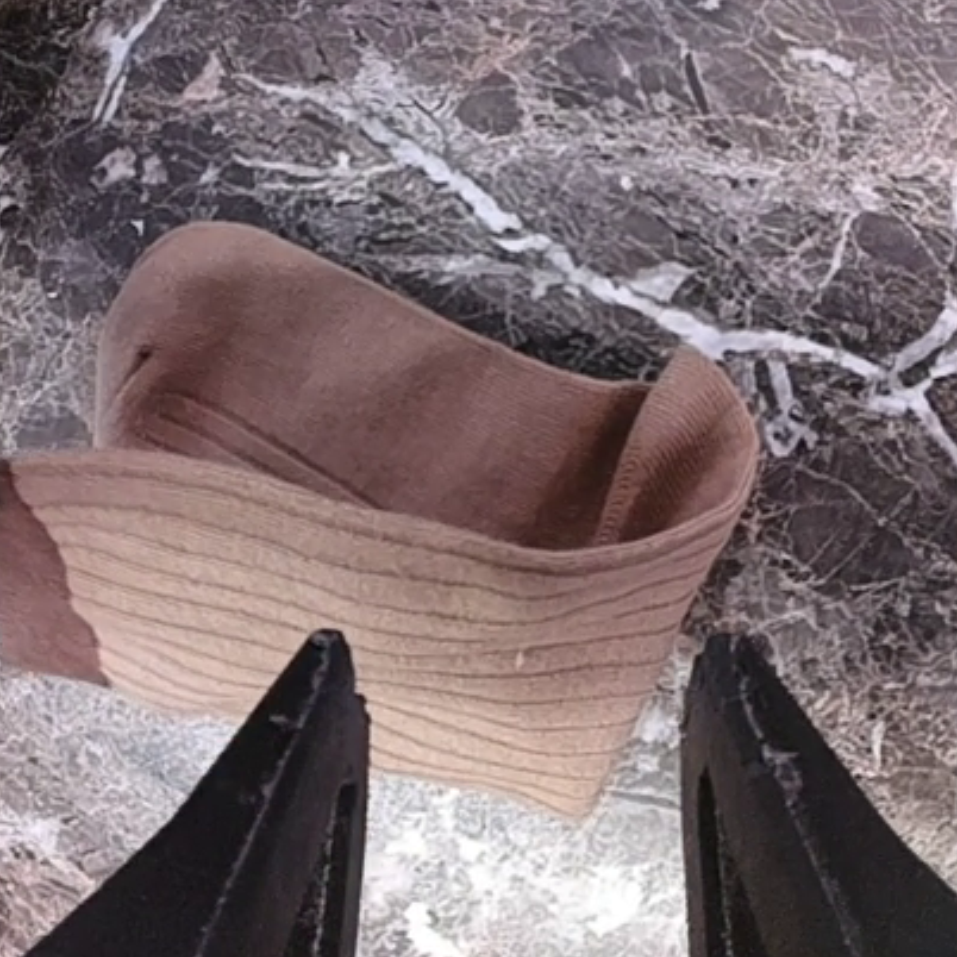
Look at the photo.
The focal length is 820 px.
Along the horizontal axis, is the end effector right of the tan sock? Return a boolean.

True

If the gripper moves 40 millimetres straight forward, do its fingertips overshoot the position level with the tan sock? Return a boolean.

False

